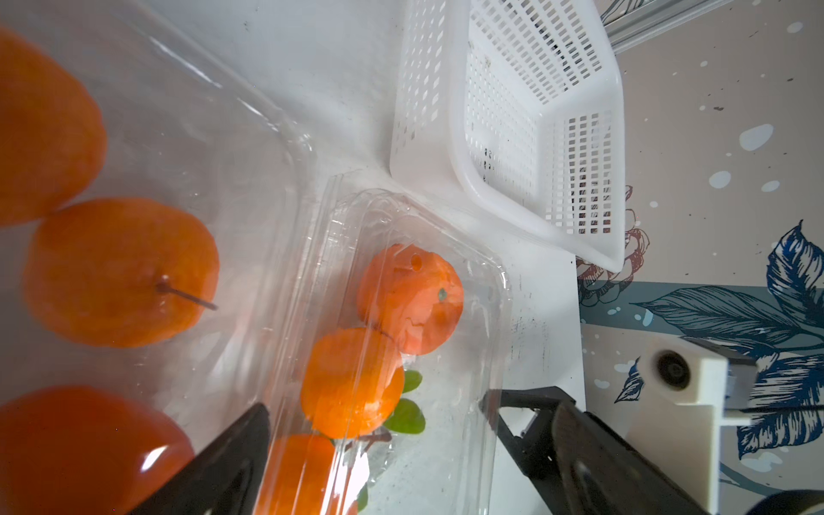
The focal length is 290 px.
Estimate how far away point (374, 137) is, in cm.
24.2
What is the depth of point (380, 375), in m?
0.164
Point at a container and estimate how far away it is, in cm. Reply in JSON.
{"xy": [207, 151], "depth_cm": 16.3}
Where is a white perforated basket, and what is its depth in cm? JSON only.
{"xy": [507, 129], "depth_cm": 39.1}
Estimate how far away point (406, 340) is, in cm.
18.2
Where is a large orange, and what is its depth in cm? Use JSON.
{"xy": [410, 292], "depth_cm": 18.3}
